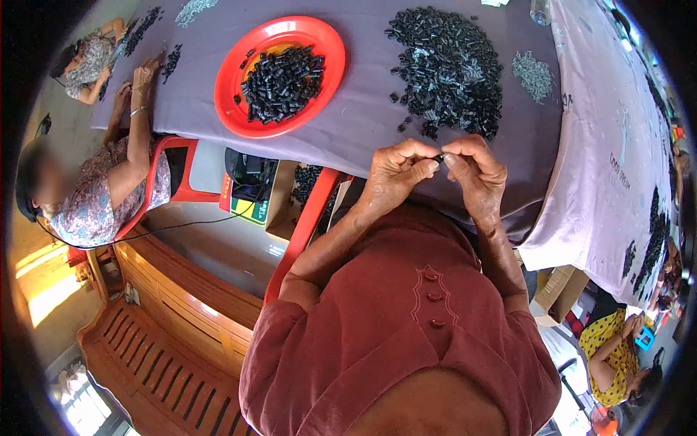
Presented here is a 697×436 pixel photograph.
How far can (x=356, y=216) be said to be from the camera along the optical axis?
0.923 ft

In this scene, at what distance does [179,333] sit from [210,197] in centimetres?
71.6

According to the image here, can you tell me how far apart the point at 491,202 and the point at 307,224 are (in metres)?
0.310

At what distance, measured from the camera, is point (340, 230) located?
11.96 inches

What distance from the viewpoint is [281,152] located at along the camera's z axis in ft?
1.211

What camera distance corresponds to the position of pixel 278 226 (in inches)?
34.69

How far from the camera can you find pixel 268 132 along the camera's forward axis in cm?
34.1

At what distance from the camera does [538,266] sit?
1.721 ft

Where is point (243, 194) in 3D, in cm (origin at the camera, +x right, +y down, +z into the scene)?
(-45.8, -13.0, 82.0)

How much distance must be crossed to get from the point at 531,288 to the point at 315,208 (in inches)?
36.57

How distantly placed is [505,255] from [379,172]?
22.9 centimetres

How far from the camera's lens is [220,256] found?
1.046m

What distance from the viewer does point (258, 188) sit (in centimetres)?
80.8

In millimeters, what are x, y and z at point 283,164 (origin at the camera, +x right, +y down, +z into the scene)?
(-278, -237, 803)

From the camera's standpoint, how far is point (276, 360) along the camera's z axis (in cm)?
16.5

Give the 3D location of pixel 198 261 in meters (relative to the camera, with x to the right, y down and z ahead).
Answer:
(-0.870, 0.193, 0.998)
